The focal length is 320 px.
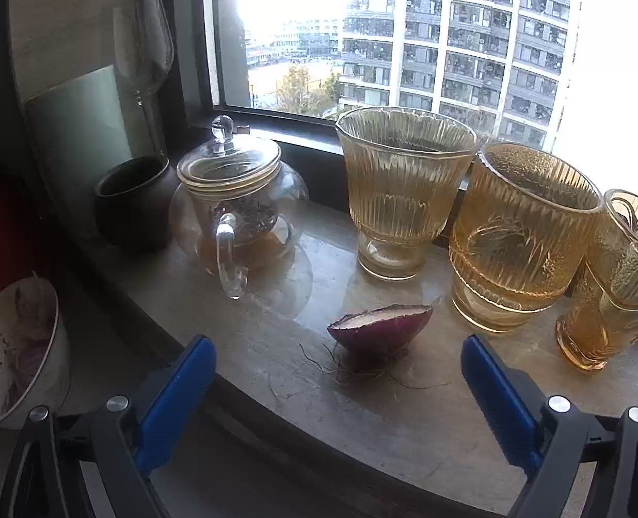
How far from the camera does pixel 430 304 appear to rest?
6.95 inches

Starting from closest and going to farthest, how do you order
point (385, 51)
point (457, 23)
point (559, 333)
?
1. point (559, 333)
2. point (457, 23)
3. point (385, 51)

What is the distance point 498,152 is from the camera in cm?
14.4

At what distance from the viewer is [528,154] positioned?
143mm

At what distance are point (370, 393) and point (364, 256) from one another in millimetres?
91

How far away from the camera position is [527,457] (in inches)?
2.12

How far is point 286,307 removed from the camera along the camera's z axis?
17.8 centimetres

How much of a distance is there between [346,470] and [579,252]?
15.4 centimetres

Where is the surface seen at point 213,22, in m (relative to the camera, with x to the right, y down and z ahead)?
(-0.120, -0.255, 0.262)

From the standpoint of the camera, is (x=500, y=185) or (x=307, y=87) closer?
(x=500, y=185)

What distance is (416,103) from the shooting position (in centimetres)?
22.6

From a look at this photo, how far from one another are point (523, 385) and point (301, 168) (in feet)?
0.754

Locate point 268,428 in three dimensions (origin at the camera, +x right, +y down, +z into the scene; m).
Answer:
(-0.028, 0.091, 0.153)

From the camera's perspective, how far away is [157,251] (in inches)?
8.60

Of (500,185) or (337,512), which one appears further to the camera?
(337,512)

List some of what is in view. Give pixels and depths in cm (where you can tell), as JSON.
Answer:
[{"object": "glass teapot", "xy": [236, 210]}, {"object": "stone windowsill", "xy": [442, 417], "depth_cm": 12.6}, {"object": "wine glass", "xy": [145, 45]}, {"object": "dark cup", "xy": [132, 203], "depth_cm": 18.2}]

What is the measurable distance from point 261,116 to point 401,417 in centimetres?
30.1

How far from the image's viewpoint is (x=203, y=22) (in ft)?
0.833
